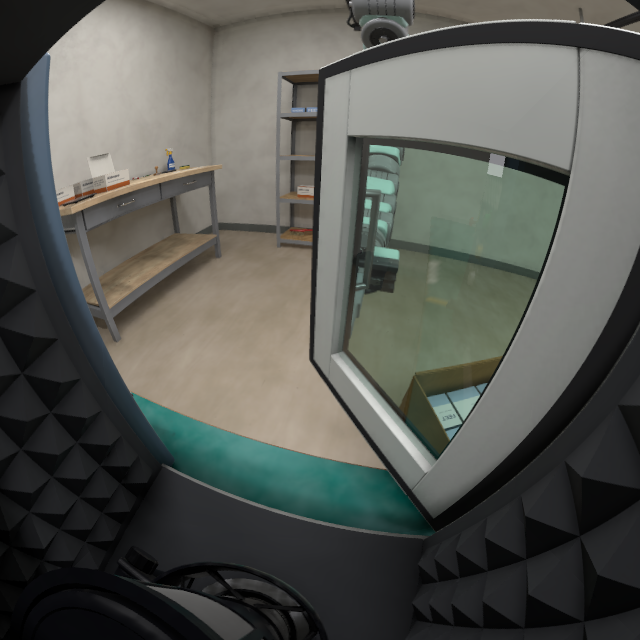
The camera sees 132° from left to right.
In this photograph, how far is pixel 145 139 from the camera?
5.826ft

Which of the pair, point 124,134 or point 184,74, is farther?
point 184,74

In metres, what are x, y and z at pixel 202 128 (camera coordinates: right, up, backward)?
(-1.345, 2.191, -2.457)

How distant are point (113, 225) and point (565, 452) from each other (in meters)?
2.614

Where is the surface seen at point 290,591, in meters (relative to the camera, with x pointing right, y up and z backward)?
(-0.014, -0.126, -0.085)

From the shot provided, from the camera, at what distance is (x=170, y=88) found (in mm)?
1758

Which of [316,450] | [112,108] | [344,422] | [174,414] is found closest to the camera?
[174,414]

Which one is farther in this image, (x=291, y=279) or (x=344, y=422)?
(x=291, y=279)

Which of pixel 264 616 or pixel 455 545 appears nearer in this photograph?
pixel 264 616

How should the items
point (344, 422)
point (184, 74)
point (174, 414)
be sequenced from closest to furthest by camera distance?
point (174, 414) → point (344, 422) → point (184, 74)

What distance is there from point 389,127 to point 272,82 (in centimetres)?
322.8

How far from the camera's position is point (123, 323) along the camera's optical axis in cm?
162.5

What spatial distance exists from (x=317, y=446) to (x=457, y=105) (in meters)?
1.124

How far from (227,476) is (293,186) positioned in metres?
3.072

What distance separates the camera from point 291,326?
168.9 centimetres

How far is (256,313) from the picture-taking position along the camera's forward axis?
5.872 feet

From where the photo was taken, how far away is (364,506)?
21.1 centimetres

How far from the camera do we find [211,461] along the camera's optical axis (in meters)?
0.239

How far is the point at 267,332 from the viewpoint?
1.630m

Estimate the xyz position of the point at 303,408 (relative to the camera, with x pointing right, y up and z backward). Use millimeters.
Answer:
(-73, -393, -1192)

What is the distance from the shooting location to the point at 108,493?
0.411 feet

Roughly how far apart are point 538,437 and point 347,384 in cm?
19.4

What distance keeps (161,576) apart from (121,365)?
162.8cm
